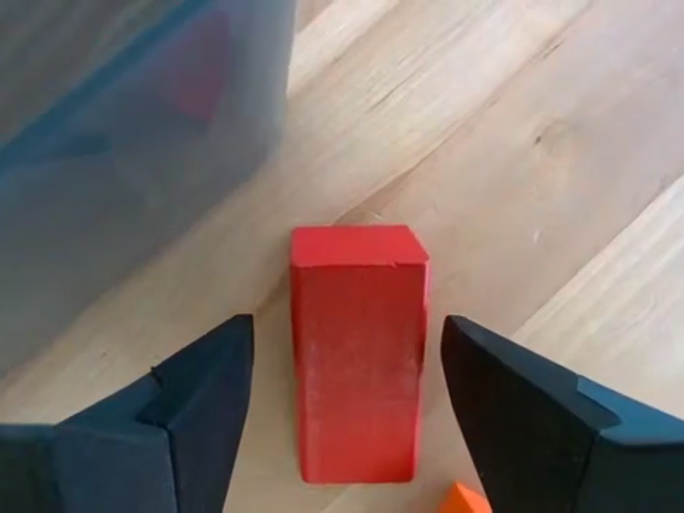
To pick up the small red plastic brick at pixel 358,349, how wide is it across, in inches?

1.2

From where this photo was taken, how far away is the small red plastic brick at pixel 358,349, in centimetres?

10.5

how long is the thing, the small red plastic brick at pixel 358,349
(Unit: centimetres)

6.4

